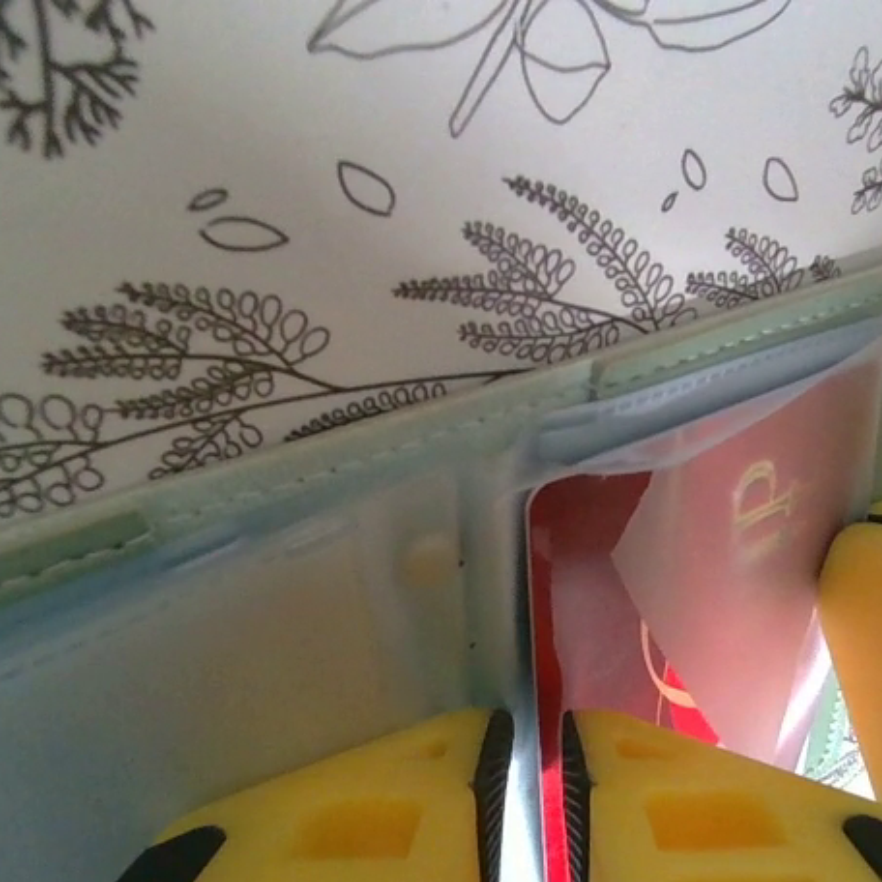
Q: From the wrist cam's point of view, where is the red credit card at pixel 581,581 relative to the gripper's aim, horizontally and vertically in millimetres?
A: 6 mm to the right and 20 mm up, then it's aligned.
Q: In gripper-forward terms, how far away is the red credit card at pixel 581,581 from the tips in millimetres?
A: It's 6 mm.
